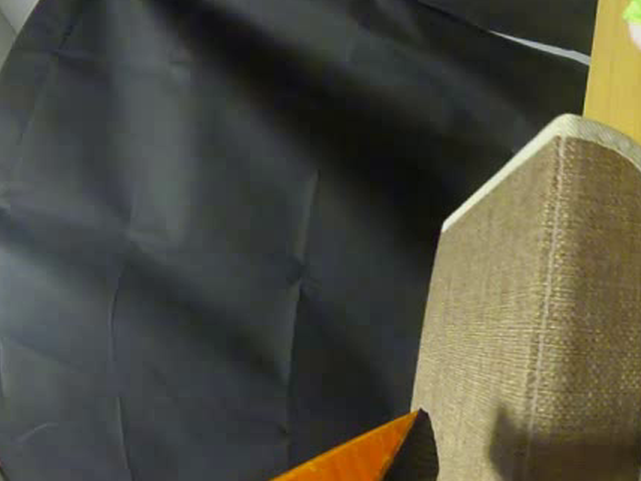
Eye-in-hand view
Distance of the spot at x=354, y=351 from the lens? Its depth is about 891 mm.
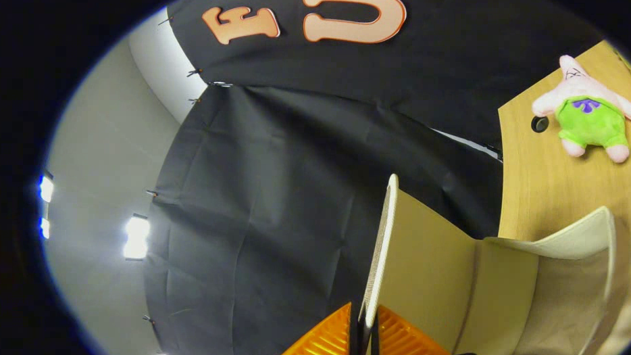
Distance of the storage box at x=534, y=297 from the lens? Its depth is about 172 mm.
